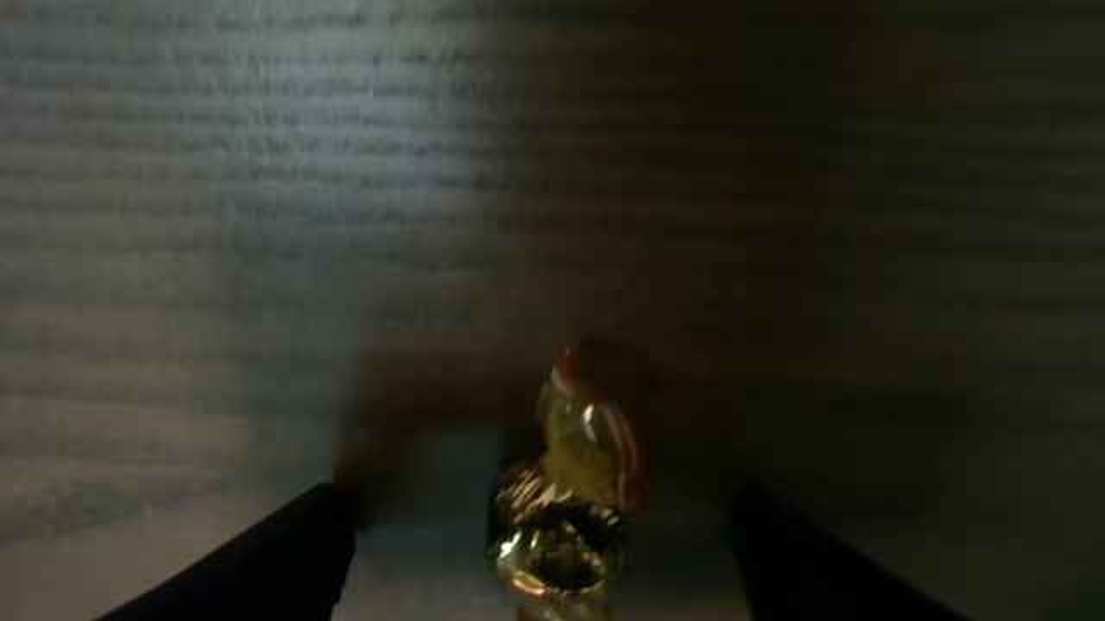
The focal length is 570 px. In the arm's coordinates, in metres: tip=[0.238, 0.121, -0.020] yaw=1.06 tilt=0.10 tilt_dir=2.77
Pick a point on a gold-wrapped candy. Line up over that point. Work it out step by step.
Gold-wrapped candy: at (574, 483)
Spot straight below the gripper: (551, 489)
Error right in the image ≈ 0.003 m
Error up in the image ≈ 0.012 m
Image right, in the arm's axes = (cos(yaw), sin(yaw)) = (cos(1.06), sin(1.06)) = (0.489, 0.872)
Image up, in the arm's axes = (-sin(yaw), cos(yaw)) = (-0.872, 0.489)
Move = error right × image right + error up × image up = 0.003 × (0.489, 0.872) + 0.012 × (-0.872, 0.489) = (-0.009, 0.008) m
New position = tip + move = (0.238, 0.121) + (-0.009, 0.008) = (0.229, 0.129) m
Length of the move = √((-0.009)² + 0.008²) = 0.012 m
Lined up already (within 0.02 m)? 0.012 < 0.02, so yes
